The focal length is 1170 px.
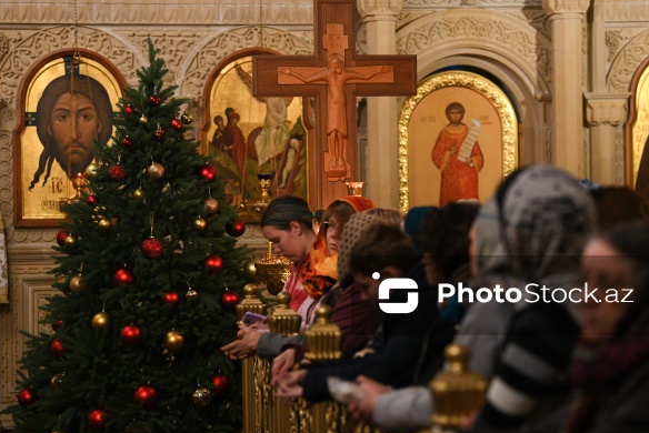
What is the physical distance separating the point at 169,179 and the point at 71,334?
1.07m

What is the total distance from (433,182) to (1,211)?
3.94m

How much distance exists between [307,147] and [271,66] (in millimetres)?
2455

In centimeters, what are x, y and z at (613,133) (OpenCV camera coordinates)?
(268, -77, 1082)

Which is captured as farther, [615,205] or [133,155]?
[133,155]

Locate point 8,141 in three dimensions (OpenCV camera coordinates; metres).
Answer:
(-2.81, -0.67, 10.37)

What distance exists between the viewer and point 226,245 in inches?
279

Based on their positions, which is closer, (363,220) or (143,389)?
(363,220)

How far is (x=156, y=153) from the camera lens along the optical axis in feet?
22.5

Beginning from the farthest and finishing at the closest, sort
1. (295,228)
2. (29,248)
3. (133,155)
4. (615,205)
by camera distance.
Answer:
1. (29,248)
2. (133,155)
3. (295,228)
4. (615,205)

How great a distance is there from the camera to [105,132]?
34.5 ft

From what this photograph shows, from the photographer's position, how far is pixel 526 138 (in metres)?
10.9

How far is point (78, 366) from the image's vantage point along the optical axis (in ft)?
21.9

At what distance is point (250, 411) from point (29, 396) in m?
1.60

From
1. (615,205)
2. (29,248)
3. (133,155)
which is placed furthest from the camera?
(29,248)

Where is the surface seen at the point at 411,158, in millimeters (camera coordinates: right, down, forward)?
(816, -546, 10913)

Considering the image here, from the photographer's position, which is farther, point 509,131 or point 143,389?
point 509,131

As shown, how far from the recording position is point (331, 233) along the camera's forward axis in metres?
5.28

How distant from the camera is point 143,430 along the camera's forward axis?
6.54 metres

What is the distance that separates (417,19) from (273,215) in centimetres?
541

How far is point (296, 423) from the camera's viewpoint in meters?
4.55

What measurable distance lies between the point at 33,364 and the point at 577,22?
237 inches

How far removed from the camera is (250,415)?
606cm
